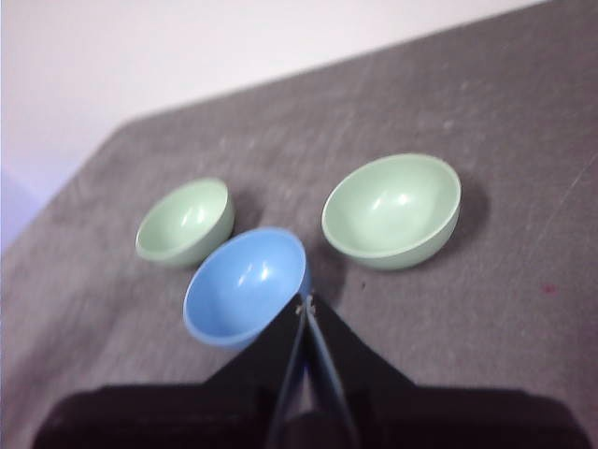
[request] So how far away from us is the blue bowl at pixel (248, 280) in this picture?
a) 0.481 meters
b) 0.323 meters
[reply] a)
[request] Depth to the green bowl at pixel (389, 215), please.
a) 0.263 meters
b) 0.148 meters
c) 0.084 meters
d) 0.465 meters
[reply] d)
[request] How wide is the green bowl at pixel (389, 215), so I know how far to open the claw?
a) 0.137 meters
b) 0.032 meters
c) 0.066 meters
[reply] a)
